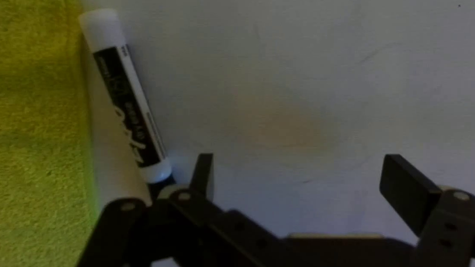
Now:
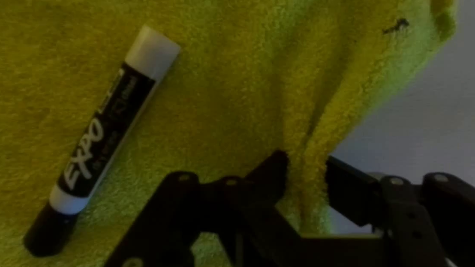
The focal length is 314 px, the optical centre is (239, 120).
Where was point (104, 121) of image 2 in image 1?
moved
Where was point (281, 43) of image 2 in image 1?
out of view
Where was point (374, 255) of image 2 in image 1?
on the gripper
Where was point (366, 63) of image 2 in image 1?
out of view
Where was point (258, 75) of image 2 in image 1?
out of view
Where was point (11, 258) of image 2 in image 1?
out of view
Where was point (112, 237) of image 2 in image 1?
out of view
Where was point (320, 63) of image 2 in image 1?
out of view
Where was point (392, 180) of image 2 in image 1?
on the gripper
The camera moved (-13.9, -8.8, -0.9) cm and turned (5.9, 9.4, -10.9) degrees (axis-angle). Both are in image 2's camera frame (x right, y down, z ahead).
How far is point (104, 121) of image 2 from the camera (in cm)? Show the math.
Match in image 1: it moved, so can't triangulate
Depth ≈ 14.3 cm
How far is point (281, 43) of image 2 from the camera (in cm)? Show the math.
Match in image 1: out of view, so can't triangulate
Depth ≈ 15.0 cm
